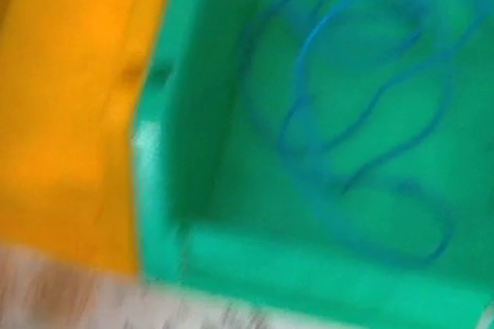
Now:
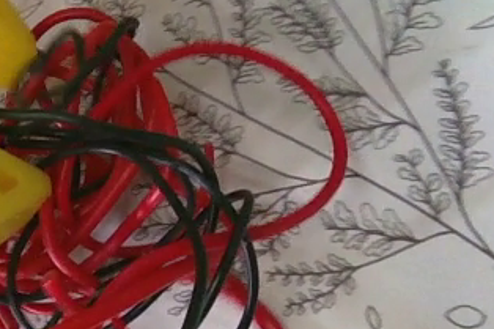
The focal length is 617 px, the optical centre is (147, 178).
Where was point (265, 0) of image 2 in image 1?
out of view
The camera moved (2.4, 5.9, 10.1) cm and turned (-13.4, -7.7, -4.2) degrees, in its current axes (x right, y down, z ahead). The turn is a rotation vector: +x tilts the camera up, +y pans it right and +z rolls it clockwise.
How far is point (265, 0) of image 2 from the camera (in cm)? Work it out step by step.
In image 1: out of view, so can't triangulate
Depth ≈ 13.4 cm
